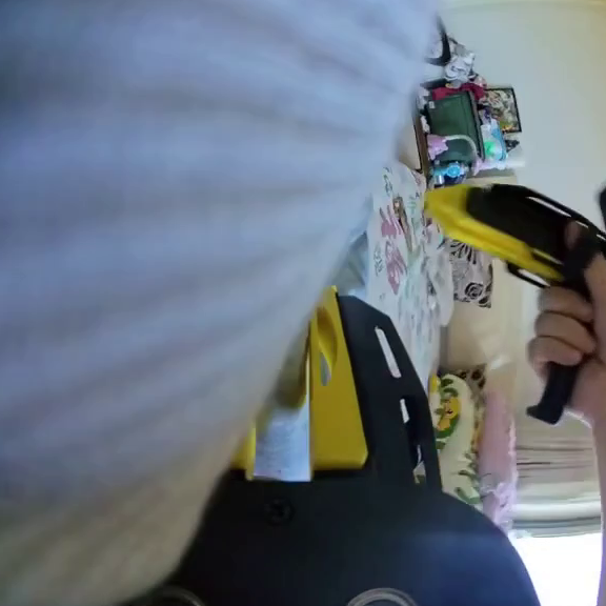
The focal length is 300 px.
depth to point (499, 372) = 213.1 cm
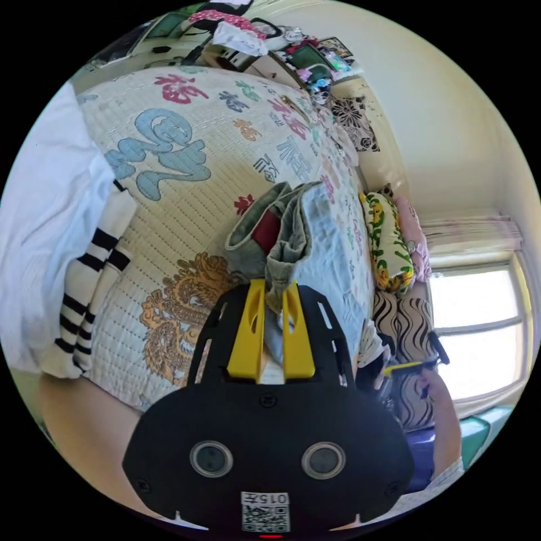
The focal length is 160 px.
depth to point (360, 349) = 75.7 cm
